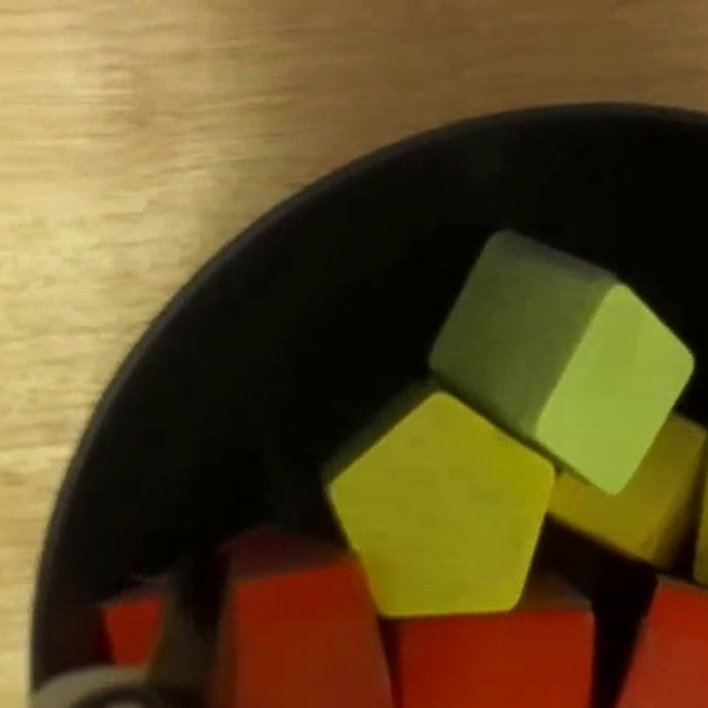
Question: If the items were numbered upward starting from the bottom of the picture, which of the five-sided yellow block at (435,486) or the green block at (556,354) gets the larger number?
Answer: the green block

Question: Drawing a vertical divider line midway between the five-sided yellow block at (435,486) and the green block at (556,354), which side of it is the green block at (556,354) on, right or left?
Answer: right

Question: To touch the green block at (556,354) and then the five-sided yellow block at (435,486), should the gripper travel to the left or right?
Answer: left

